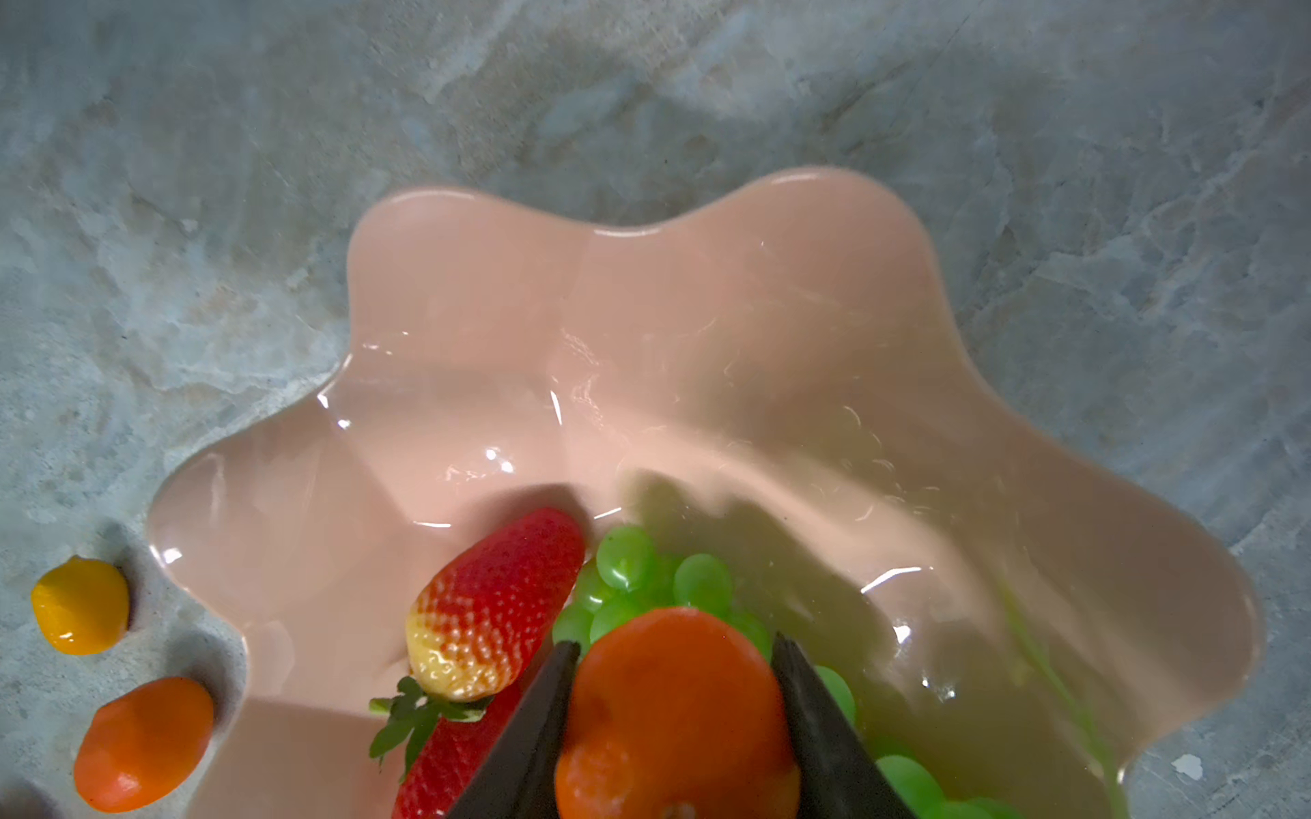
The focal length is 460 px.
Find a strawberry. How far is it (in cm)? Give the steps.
Pixel: (485, 609)
Opposite edges: (445, 567), (544, 637)
Size in the image = sqrt((544 - 445)^2 + (637 - 567)^2) = 121 px
Real size ≈ 3.6 cm
Distance from the camera = focal length * real size / size in the image = 460 * 3.6 / 121 = 13.7 cm
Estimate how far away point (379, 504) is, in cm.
15.2
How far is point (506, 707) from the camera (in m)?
0.140
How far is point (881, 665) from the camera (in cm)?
13.4
